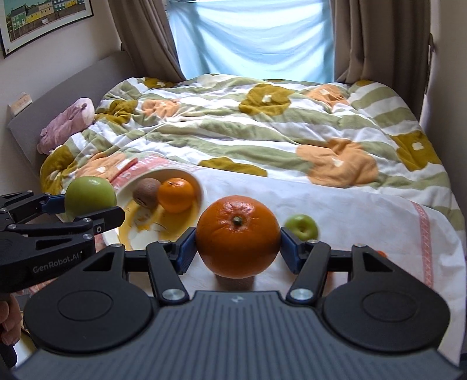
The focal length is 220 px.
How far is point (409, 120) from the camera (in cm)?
71.2
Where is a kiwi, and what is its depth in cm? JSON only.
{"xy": [145, 193], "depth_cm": 36.3}
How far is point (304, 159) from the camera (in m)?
0.672
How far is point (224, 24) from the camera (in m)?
1.253
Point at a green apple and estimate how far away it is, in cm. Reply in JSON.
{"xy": [303, 227], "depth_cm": 26.9}
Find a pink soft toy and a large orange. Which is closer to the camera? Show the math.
Pink soft toy: pixel (76, 117), depth ≈ 91.1 cm
Large orange: pixel (237, 231), depth ≈ 11.6 cm
Compare the depths: 11.6 < 91.1
Answer: large orange
